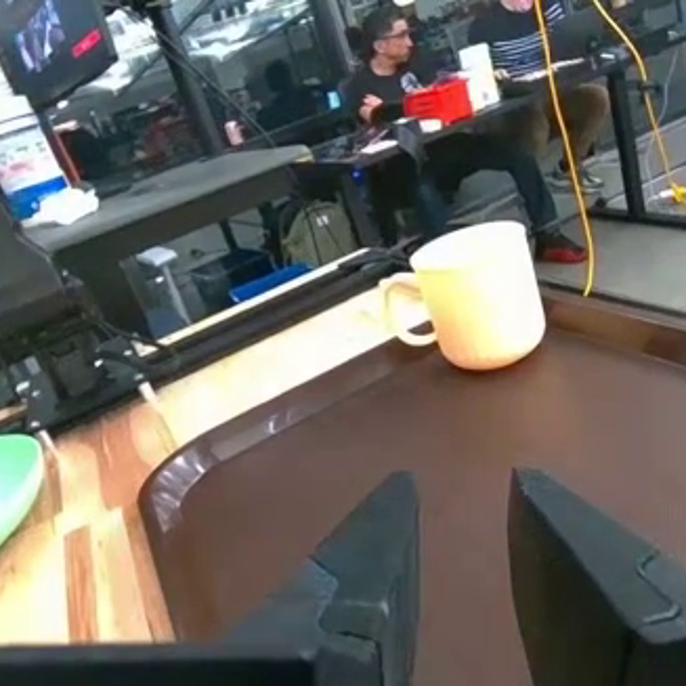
The camera depth at the mug seen at (477, 294) is 18.9 inches.
Projected onto the approach axis, the distance from the fingertips to the tray seen at (613, 483) comes to 8.6 inches.
Measured sideways from the fingers, the position of the tray seen at (613, 483) is 4.1 inches to the right.
